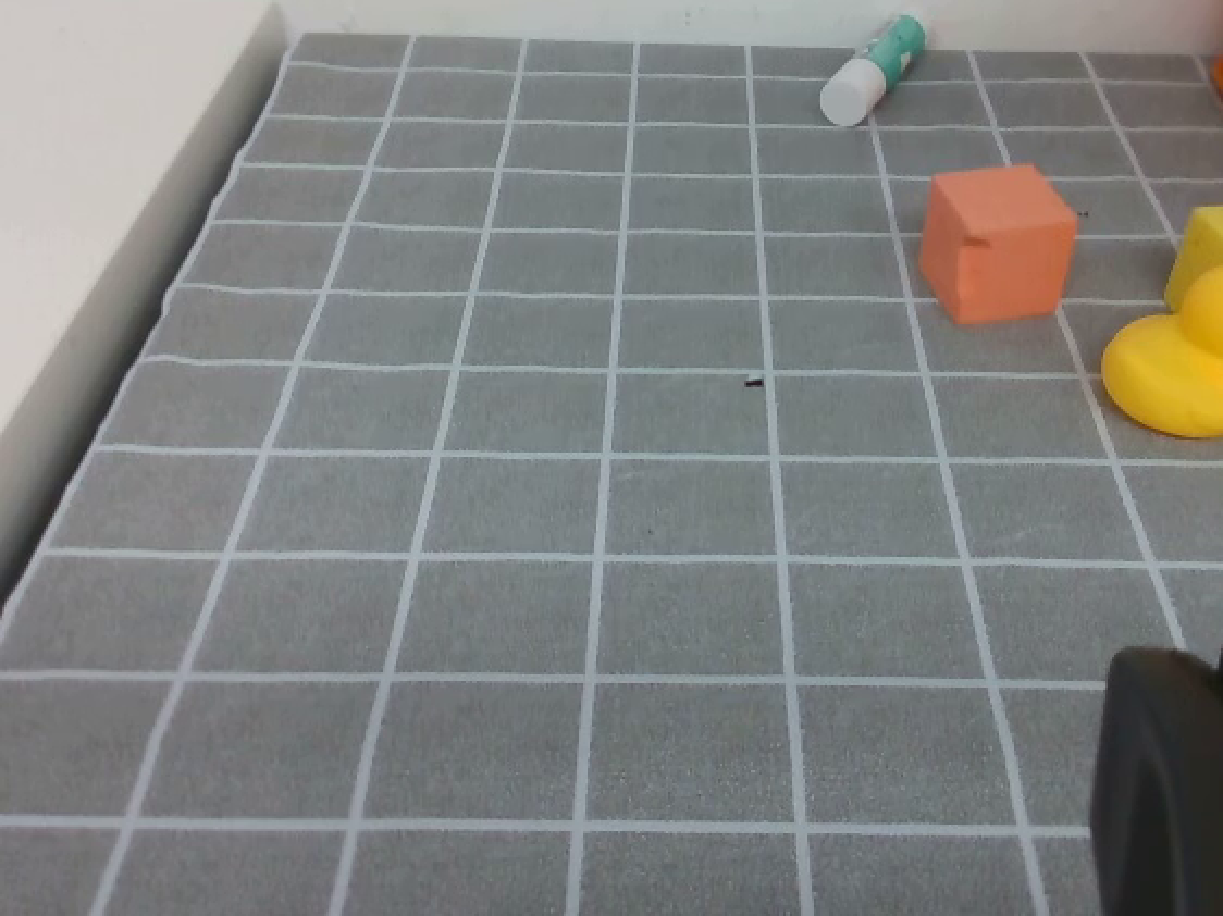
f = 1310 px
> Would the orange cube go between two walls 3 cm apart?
no
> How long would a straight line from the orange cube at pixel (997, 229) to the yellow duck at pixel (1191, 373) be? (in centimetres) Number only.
7.2
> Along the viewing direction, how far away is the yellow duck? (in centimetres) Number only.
38.2
